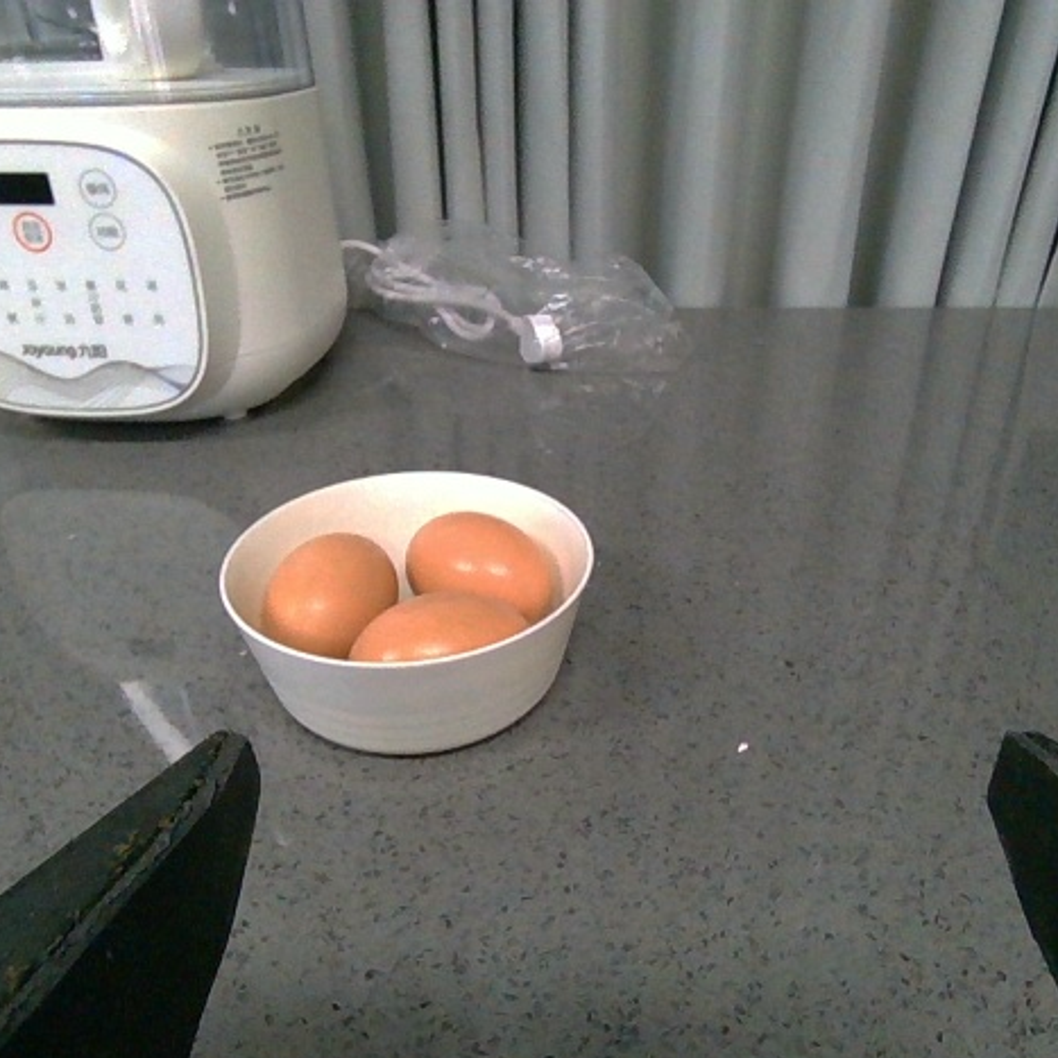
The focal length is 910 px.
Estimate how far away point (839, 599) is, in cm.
34.9
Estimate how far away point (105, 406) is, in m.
0.460
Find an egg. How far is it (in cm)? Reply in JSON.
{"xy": [465, 553], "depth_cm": 30.0}
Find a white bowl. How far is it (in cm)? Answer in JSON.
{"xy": [413, 707], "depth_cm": 25.3}
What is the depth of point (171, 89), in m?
0.409
